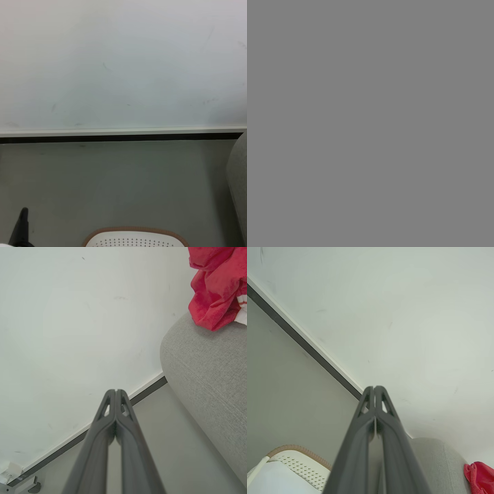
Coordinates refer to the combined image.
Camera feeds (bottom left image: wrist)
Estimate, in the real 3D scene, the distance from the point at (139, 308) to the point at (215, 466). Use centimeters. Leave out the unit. 55.8
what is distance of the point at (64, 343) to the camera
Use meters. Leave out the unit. 0.644
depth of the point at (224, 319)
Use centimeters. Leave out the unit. 26.5
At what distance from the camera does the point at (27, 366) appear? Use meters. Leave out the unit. 0.659
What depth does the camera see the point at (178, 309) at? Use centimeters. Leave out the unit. 65.7
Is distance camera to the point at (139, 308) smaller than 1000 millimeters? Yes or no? Yes
